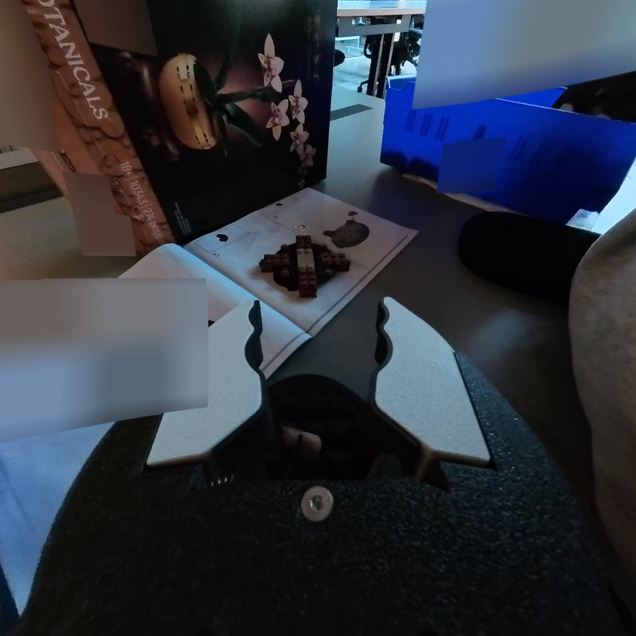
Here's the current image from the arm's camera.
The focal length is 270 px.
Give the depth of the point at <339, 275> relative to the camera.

Depth: 10.4 inches.

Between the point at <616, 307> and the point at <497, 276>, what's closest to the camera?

The point at <616, 307> is nearer.

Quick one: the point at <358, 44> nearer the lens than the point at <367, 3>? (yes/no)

No.

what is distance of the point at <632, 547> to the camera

The depth is 5.2 inches.

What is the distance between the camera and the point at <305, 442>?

I'd estimate 6.0 inches.

